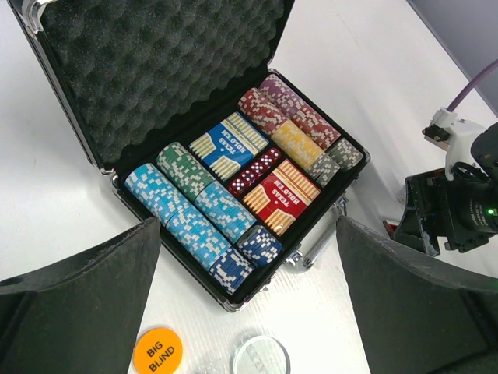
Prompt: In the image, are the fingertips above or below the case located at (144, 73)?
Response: In the image, the fingertips are below the case located at (144, 73).

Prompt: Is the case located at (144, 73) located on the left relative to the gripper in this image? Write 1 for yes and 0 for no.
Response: 1

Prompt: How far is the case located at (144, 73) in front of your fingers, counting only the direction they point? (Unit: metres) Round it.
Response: Something like 0.18 m.

